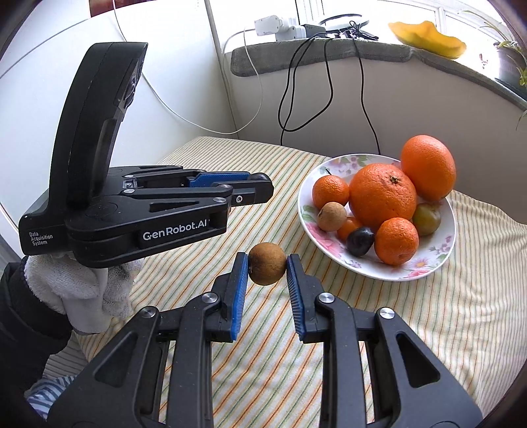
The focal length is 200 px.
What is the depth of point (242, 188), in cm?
14.5
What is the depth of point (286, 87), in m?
0.390
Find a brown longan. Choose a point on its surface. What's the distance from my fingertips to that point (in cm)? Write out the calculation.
Where the fingertips would meet: at (266, 264), depth ≈ 12.9 cm
Brown longan: at (266, 267), depth ≈ 11.3 cm
Ahead = object depth − fingertip depth = 11.3 − 12.9 = -1.6 cm
Right of the fingertips ≈ 0.0 cm
Down from the fingertips ≈ -0.3 cm
Total distance = √(ahead² + right² + down²) = √((-1.6)² + 0.0² + (-0.3)²) = 1.6 cm
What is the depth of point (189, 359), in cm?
4.4
